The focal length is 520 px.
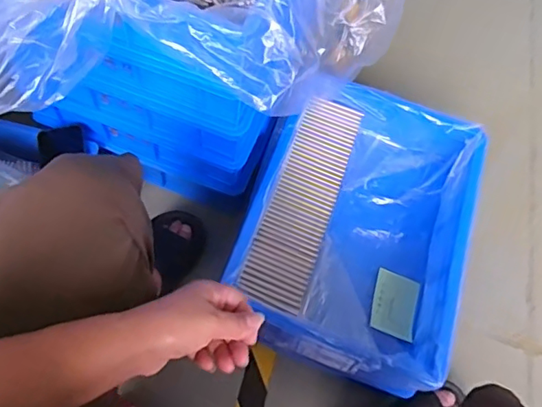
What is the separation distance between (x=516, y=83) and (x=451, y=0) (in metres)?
0.276

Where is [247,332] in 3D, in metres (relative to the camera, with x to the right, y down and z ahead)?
(-0.023, 0.113, 0.491)

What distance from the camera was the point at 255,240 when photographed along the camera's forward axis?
76.4cm

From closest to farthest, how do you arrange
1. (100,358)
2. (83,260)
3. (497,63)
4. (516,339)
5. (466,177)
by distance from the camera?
(100,358) < (83,260) < (466,177) < (516,339) < (497,63)

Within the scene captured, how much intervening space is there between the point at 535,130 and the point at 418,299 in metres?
0.501

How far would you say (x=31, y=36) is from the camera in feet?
1.622

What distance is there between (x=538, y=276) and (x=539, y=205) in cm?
13.4

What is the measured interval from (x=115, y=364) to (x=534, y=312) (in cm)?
79.7

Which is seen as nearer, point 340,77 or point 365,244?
point 340,77

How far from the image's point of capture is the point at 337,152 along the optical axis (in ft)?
2.801

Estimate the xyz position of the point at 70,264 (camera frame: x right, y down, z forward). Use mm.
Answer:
(-174, 51, 451)

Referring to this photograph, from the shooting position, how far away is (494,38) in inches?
46.62

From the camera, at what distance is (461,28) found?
47.91 inches

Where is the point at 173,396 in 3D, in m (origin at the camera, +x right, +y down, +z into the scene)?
(-0.153, 0.291, 0.848)

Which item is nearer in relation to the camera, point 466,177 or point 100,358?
point 100,358

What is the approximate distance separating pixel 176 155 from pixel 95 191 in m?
0.403

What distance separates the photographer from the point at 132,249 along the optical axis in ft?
1.628

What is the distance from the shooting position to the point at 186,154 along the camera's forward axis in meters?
0.837

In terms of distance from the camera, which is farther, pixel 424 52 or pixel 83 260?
pixel 424 52

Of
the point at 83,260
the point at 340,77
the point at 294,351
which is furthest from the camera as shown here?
the point at 294,351

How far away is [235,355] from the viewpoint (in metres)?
0.511

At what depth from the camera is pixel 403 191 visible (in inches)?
35.21

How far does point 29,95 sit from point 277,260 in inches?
16.14
